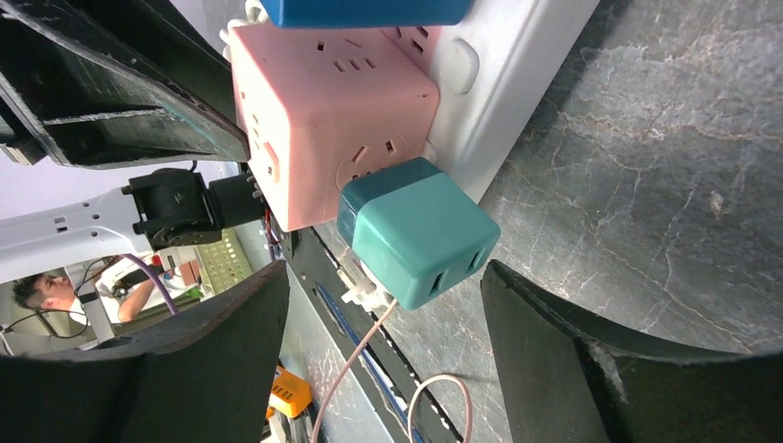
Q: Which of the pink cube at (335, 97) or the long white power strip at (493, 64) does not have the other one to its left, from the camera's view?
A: the pink cube
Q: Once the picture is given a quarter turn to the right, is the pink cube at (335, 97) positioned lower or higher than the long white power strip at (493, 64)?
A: higher
